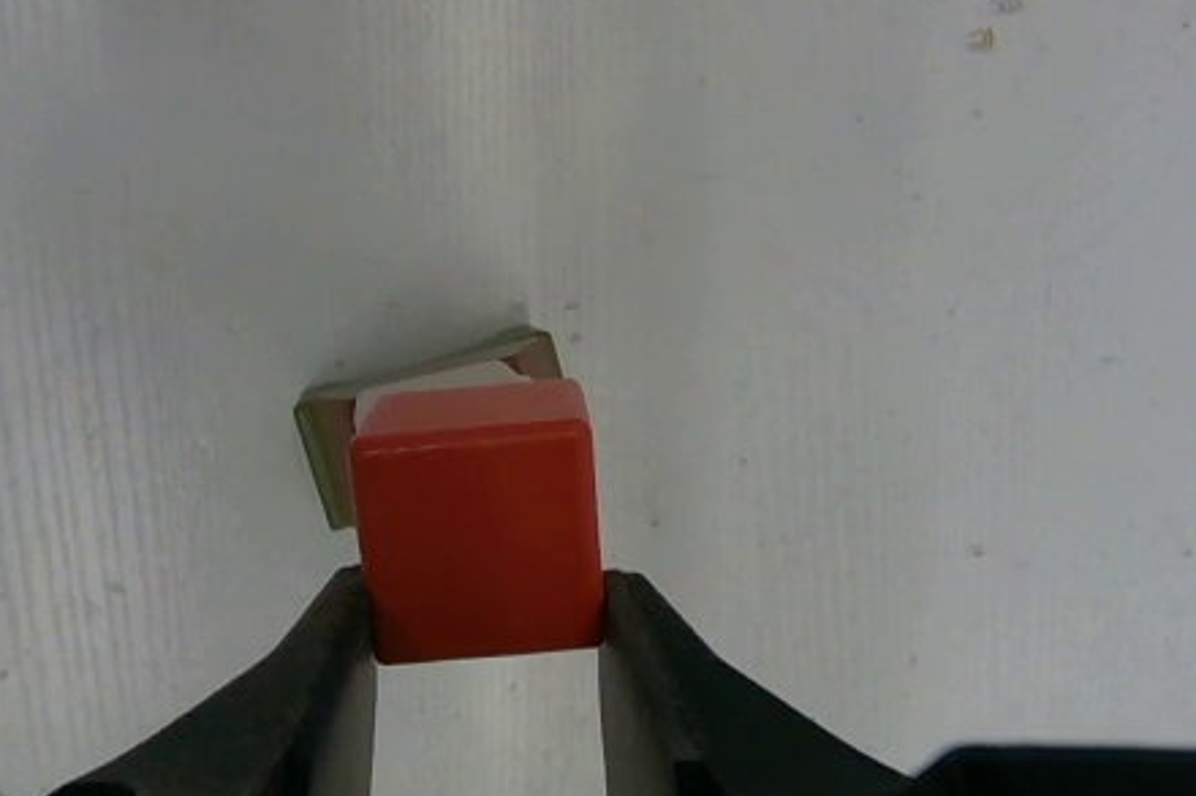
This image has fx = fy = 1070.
Seen from the camera, the red cube lies at a depth of 13.3 cm.
From the image, the width of the red cube is estimated at 3.0 cm.
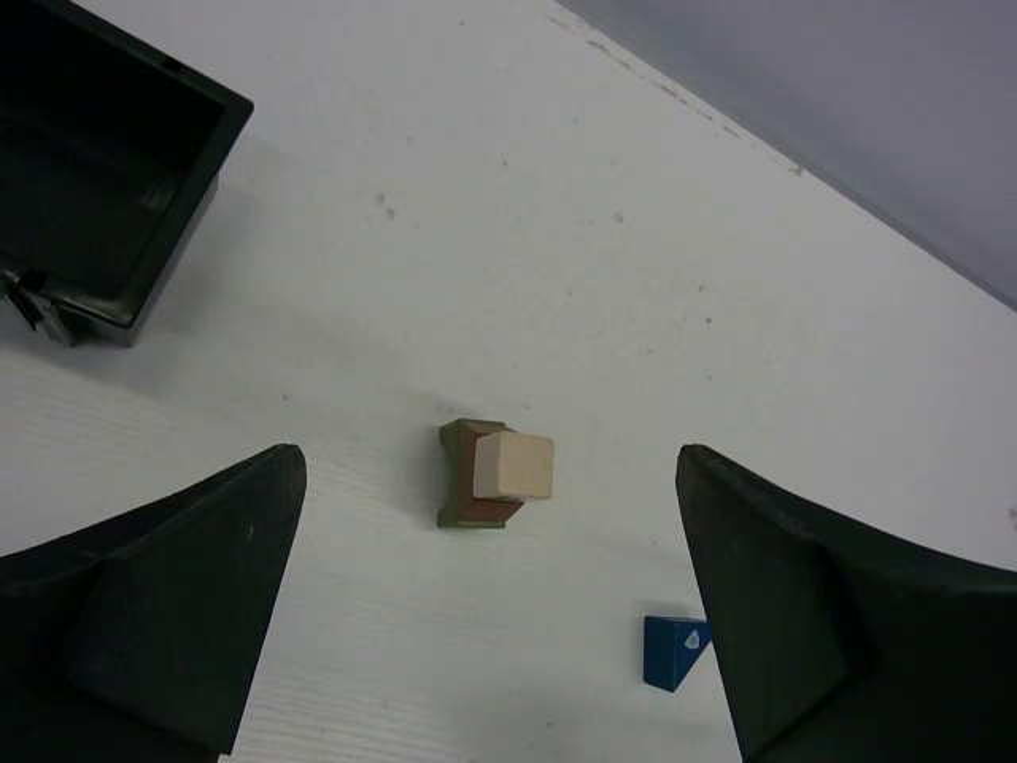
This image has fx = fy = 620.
Seen from the camera, the black open-topped tray lies at a depth of 31.1 cm.
From the image, the width of the cube @ column 514, row 464 is estimated at 3.8 cm.
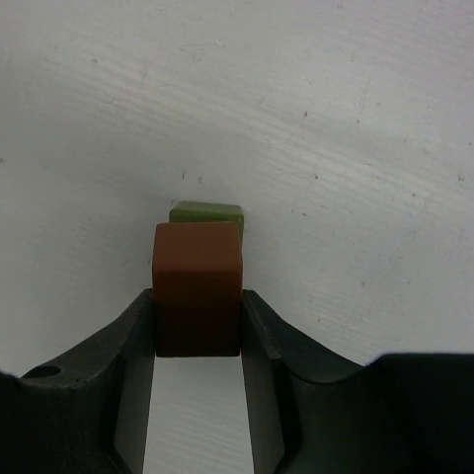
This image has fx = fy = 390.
Seen from the camera, the olive-green block @ column 187, row 211 lies at a depth of 15.4 cm.
From the image, the width of the brown block @ column 197, row 257 is estimated at 2.8 cm.
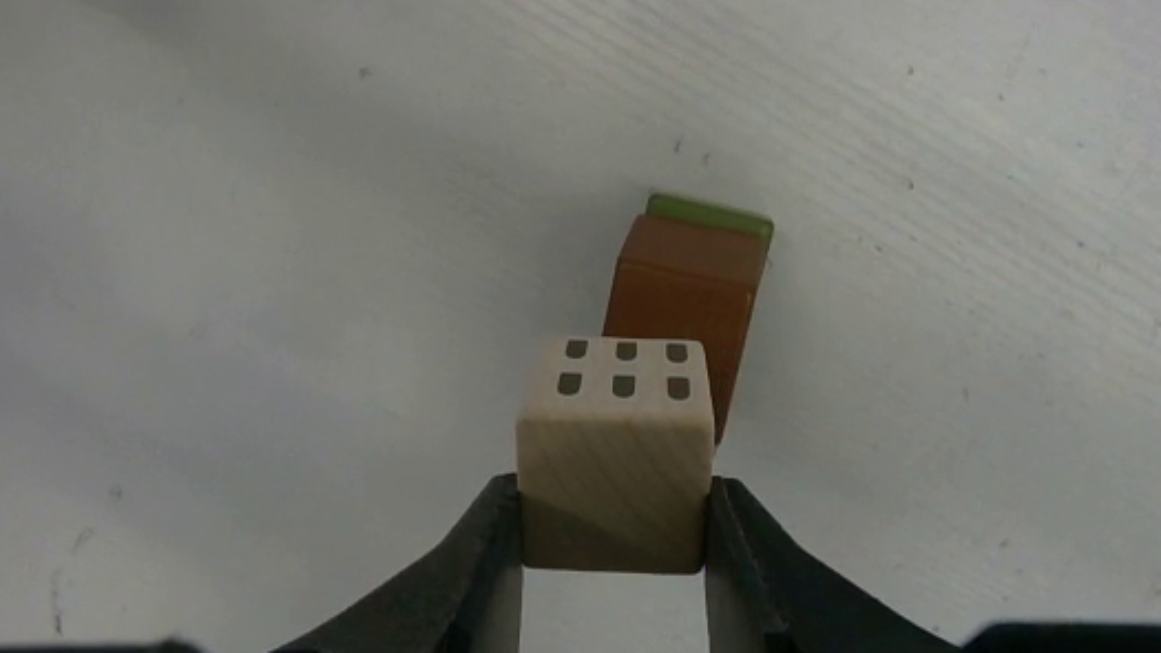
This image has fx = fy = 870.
Seen from the camera, the reddish-brown block lies at a depth of 17.9 cm.
From the image, the width of the plain tan wooden cube is estimated at 3.0 cm.
